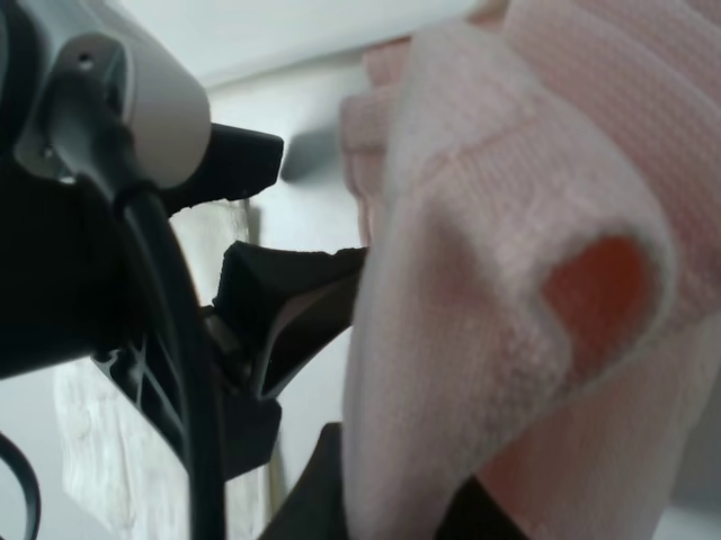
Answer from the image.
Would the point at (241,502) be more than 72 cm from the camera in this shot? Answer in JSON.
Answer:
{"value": false}
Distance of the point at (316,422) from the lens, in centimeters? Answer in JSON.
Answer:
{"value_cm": 30.2}
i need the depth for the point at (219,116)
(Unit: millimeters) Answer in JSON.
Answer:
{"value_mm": 313}
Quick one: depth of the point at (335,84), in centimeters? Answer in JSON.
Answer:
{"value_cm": 25.4}
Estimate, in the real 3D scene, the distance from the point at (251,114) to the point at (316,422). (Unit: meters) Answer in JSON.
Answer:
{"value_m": 0.137}
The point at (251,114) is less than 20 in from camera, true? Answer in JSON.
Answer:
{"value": true}
